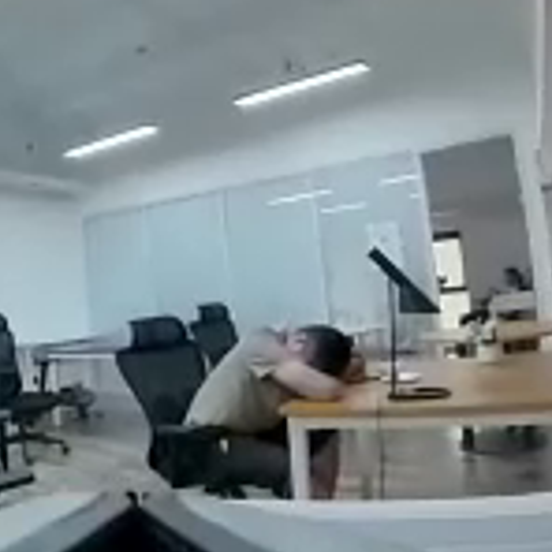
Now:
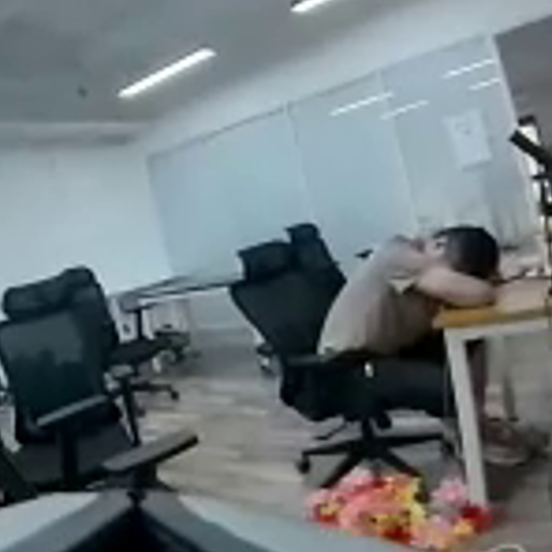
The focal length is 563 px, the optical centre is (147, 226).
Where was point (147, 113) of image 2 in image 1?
[89, 176]
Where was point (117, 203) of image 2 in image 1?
[48, 256]
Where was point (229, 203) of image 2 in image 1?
[154, 272]
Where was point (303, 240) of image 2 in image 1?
[213, 318]
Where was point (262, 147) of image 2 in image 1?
[192, 226]
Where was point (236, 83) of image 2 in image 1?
[177, 162]
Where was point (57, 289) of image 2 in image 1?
out of view
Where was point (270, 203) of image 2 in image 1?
[192, 278]
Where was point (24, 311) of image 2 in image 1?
out of view
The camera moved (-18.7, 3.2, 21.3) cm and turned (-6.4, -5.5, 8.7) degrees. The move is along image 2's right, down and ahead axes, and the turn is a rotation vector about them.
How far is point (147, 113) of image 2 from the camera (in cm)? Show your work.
Same point in image 1: (89, 176)
Lens distortion: small
Corrected for the turn = (89, 176) rotated by (6.4, 5.5, -8.7) degrees = (131, 118)
Shift in x = 131 − 147 = -16 px
Pixels from centre = 131 − 147 = -16 px
Depth = (focal length × move right − pixels from centre × move ahead) / shift = (563 × (-18.7) − (-16) × 21.3) / (-16) = (-10528.1 − (-340.8)) / (-16) = -10187.3 / (-16) = 636.7 cm
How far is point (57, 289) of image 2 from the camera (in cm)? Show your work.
Same point in image 1: out of view, so can't triangulate
Depth by eye ≈ 265.4 cm
